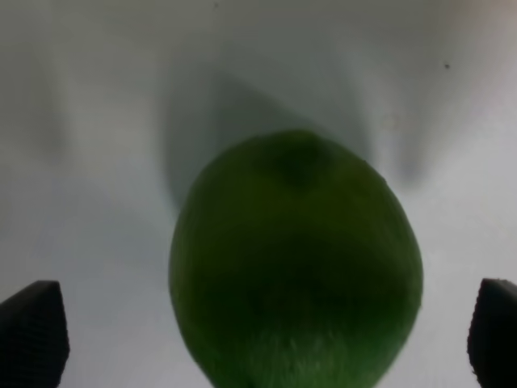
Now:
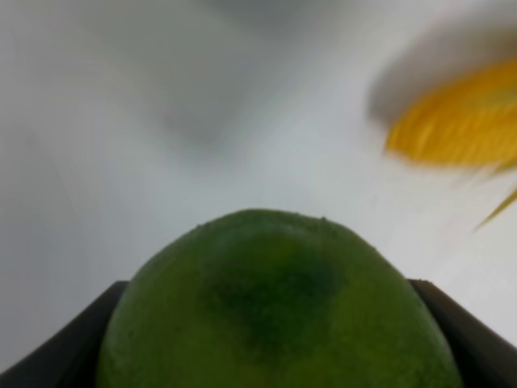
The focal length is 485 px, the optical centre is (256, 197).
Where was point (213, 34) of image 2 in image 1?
out of view
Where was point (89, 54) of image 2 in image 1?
out of view
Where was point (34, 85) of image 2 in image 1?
out of view
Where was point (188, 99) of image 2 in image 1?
out of view
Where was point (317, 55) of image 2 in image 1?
out of view
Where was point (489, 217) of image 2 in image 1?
out of view
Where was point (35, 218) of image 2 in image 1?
out of view
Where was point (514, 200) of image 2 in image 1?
out of view
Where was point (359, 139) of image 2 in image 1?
out of view
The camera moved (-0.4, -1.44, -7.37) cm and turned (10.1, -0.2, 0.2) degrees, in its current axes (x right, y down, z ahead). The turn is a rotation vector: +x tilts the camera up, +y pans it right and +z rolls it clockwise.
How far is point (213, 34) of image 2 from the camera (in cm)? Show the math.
Same point in image 1: out of view, so can't triangulate
Estimated depth ≈ 18.8 cm
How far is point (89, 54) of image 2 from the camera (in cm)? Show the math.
Same point in image 1: out of view, so can't triangulate
Estimated depth ≈ 19.7 cm
